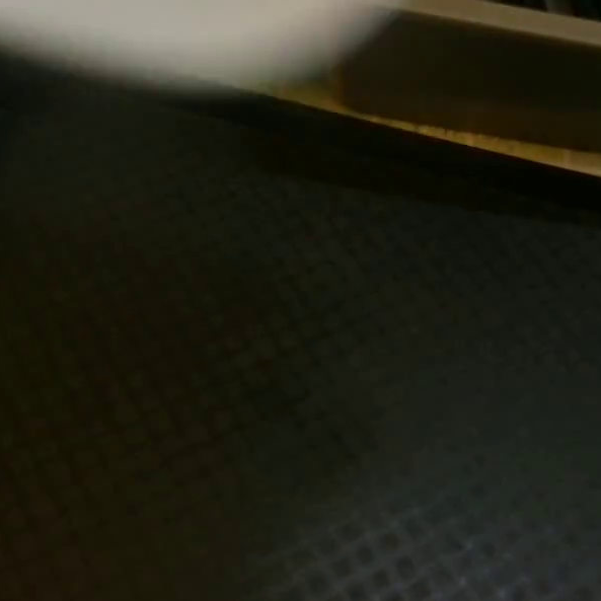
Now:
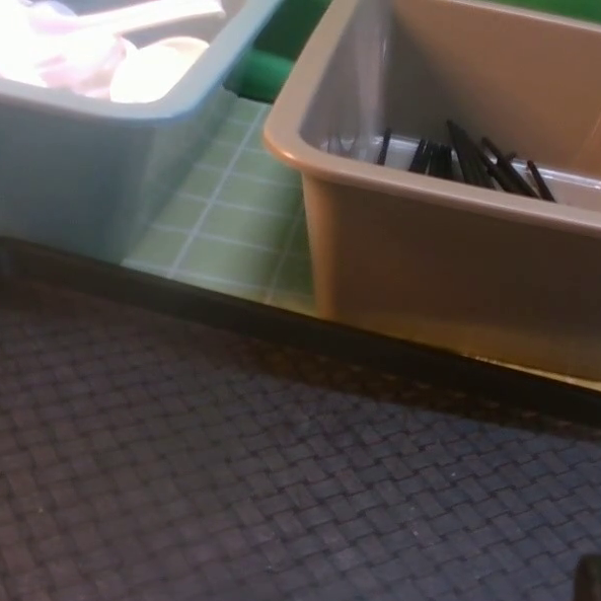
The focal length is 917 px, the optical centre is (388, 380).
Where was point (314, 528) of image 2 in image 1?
[330, 331]
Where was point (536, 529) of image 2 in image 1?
[515, 319]
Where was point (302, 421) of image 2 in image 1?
[318, 223]
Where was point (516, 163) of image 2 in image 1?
out of view
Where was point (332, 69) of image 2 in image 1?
out of view
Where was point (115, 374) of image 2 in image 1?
[154, 185]
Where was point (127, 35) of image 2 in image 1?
out of view
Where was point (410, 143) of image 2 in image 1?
out of view
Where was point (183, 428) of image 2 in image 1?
[218, 239]
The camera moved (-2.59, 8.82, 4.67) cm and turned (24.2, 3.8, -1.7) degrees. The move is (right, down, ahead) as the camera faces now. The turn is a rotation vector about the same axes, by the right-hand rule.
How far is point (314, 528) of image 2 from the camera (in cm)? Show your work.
Same point in image 1: (330, 331)
Lens distortion: small
With the camera's turn undone = (330, 331) rotated by (-24.2, -3.8, 1.7) degrees = (257, 733)
Parallax in y = 733 − 528 = 205 px
Pixels from centre = 733 − 380 = 353 px
Depth = (focal length × move down − pixels from centre × move ahead) ÷ parallax = (917 × 8.82 − 353 × 4.67) ÷ 205 = (8087.94 − 1648.51) ÷ 205 = 6439.43 ÷ 205 = 31.4 cm
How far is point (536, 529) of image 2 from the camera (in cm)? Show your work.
Same point in image 1: (515, 319)
Lens distortion: small
With the camera's turn undone = (515, 319) rotated by (-24.2, -3.8, 1.7) degrees = (455, 723)
Parallax in y = 723 − 529 = 194 px
Pixels from centre = 723 − 380 = 343 px
Depth = (focal length × move down − pixels from centre × move ahead) ÷ parallax = (917 × 8.82 − 343 × 4.67) ÷ 194 = (8087.94 − 1601.81) ÷ 194 = 6486.13 ÷ 194 = 33.4 cm
